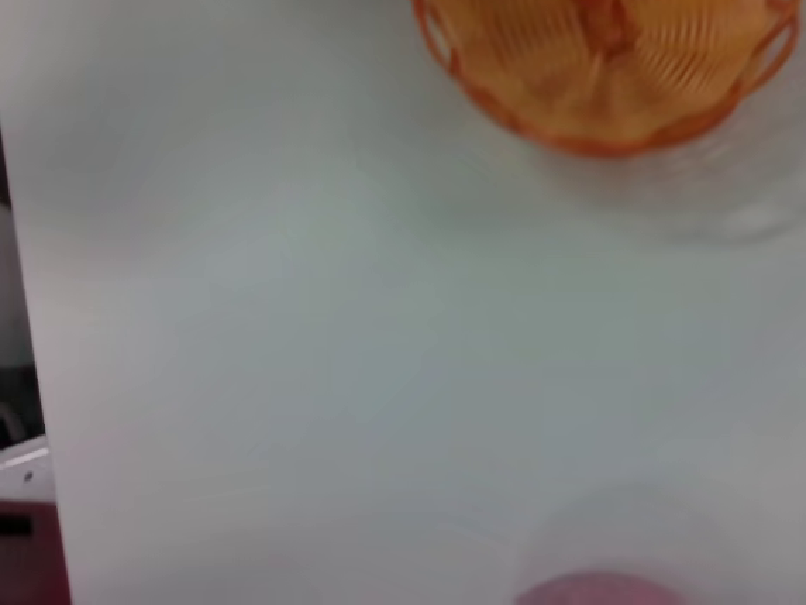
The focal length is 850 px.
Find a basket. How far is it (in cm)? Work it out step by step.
Position in the image: (606, 41)
Endpoints: (426, 43), (795, 43)
Size in pixels = 795 − 426 = 369 px
Physical size ≈ 13.0 cm
Depth = focal length × physical size / size in pixels = 850 × 13.0 / 369 = 29.9 cm
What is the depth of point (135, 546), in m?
0.284
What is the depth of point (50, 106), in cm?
34.9
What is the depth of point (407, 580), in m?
0.263
